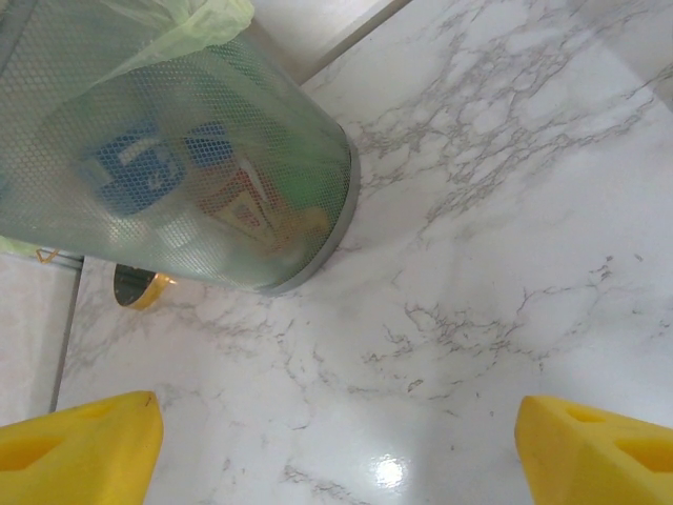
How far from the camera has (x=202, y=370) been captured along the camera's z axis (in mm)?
481

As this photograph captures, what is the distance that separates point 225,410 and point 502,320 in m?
0.30

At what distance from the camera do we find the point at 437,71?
0.39m

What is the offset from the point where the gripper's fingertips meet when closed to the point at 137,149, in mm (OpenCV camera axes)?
(-120, -99, 153)

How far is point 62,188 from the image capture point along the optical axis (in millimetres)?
236

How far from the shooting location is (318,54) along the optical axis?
52.3 centimetres

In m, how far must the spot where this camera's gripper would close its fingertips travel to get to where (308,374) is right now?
0.30

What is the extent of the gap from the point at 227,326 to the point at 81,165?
278 mm

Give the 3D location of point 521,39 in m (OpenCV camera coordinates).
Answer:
(0.156, -0.183, 0.346)

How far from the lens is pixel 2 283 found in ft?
2.55

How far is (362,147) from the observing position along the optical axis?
16.79 inches

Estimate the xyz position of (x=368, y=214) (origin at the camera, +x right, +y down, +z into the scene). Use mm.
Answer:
(31, -40, 394)

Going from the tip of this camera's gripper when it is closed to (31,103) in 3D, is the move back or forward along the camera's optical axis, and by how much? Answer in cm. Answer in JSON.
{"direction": "forward", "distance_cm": 10.7}

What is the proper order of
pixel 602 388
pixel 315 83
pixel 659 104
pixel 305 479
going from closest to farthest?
pixel 602 388
pixel 659 104
pixel 305 479
pixel 315 83

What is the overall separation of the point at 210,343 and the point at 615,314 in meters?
0.40

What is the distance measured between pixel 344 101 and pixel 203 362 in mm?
343

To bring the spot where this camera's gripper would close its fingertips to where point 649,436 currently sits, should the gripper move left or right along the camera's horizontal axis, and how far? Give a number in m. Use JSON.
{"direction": "right", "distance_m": 0.054}

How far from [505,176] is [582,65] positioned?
97 millimetres

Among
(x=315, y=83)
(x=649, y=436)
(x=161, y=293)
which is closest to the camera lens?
(x=649, y=436)

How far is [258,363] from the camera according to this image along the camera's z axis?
427mm

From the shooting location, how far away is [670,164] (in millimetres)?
252

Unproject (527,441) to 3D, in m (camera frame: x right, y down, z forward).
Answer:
(0.042, 0.040, 0.090)

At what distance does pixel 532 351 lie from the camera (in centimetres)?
26.9

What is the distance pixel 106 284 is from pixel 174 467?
397mm

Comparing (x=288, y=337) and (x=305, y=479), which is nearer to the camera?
(x=305, y=479)

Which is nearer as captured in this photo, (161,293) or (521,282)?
(521,282)

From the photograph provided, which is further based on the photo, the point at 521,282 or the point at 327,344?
the point at 327,344
